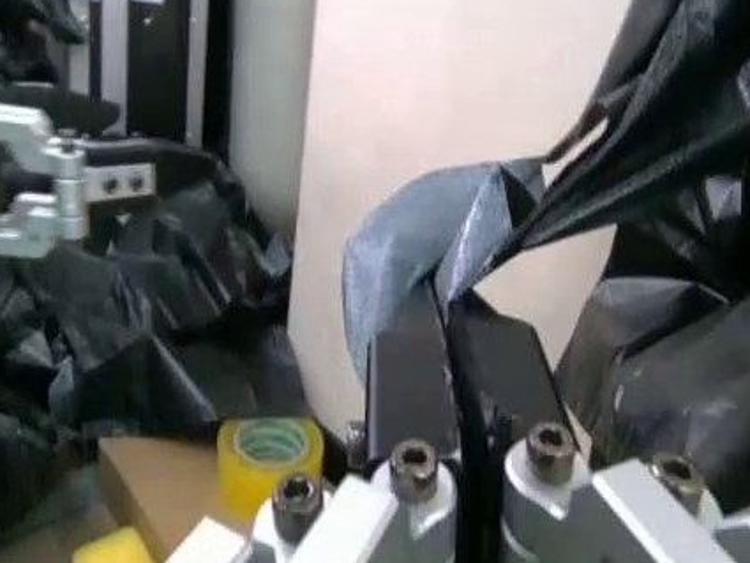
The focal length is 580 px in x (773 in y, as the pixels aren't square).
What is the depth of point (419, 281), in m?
0.130
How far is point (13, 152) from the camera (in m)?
0.201
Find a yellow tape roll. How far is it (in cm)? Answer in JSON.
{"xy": [240, 442], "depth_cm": 67.2}
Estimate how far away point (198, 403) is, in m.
0.692
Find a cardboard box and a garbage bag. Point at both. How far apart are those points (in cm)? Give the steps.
Cardboard box: pixel (159, 484), depth ≈ 64.0 cm
Garbage bag: pixel (186, 265), depth ≈ 84.3 cm
Difference across the image ≈ 19.6 cm
Depth difference = 84.3 - 64.0 = 20.3 cm
Total distance = sqrt(difference across the image^2 + depth difference^2) = sqrt(19.6^2 + 20.3^2) = 28.2 cm
